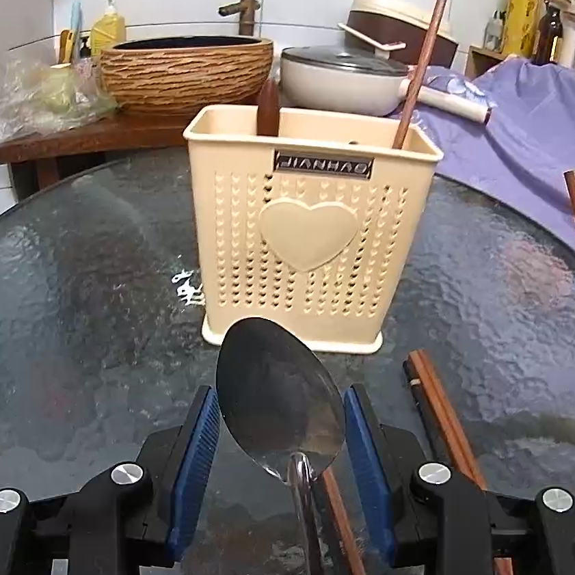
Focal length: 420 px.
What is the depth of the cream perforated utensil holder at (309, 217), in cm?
25.0
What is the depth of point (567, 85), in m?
0.783
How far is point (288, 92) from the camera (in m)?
0.832
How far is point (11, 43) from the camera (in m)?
0.653
